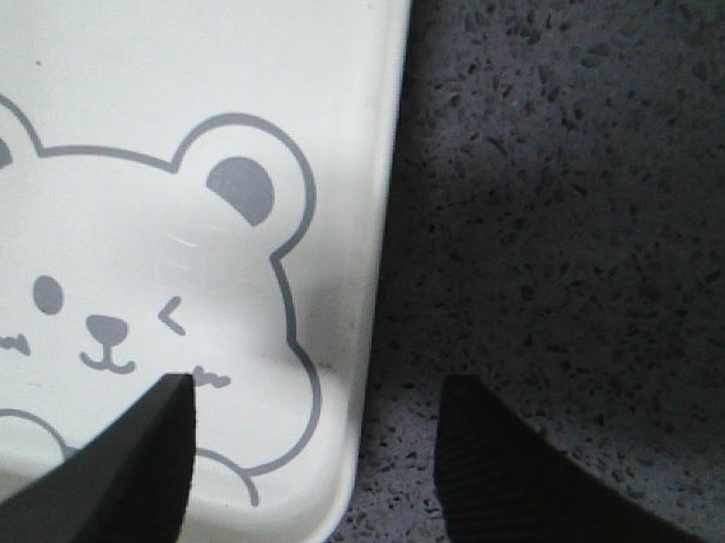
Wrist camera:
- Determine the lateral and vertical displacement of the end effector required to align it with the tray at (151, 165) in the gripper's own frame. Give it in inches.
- 1.6 inches left, 1.5 inches up
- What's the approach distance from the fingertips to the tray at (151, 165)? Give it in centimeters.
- 5.1 centimeters
